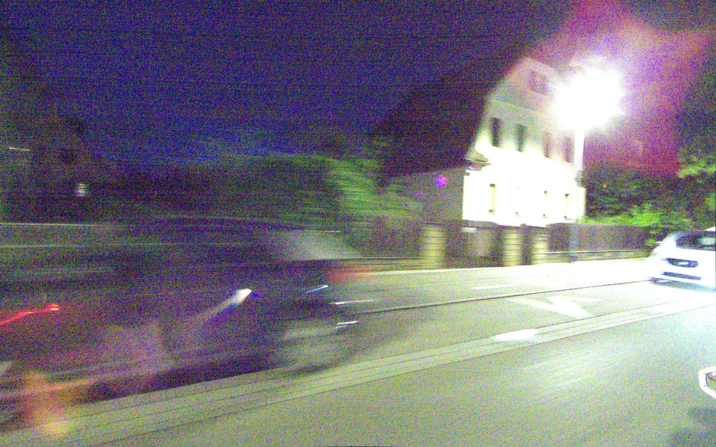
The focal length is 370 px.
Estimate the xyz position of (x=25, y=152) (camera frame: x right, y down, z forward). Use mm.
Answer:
(-14446, -3041, 15825)

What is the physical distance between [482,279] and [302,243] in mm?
6972

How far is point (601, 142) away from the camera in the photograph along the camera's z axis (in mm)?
25024

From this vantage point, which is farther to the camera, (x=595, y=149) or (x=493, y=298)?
(x=595, y=149)

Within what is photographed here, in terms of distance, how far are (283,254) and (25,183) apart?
18580 mm

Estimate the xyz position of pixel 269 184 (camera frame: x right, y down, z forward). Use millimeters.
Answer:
(-2083, -914, 8382)

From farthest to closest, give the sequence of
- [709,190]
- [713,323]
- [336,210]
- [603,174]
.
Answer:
[603,174] → [709,190] → [336,210] → [713,323]

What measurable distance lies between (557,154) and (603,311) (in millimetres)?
15565

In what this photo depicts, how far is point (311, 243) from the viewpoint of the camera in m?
3.85

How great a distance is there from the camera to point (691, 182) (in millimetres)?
20860

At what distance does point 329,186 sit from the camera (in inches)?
358

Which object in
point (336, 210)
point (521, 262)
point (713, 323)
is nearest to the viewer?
point (713, 323)

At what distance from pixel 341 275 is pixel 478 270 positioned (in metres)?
7.88

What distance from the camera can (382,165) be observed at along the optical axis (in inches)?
863

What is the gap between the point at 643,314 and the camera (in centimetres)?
660

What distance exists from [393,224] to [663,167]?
857 inches

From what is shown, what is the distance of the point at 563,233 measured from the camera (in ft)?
48.8

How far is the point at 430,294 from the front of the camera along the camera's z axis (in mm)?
7380

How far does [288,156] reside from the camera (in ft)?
28.9

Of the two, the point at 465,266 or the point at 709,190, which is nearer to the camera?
the point at 465,266

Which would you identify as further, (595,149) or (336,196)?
(595,149)

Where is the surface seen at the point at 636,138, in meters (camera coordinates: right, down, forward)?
(25.73, -7.87, 34.25)

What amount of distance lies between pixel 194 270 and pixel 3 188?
15.4 metres
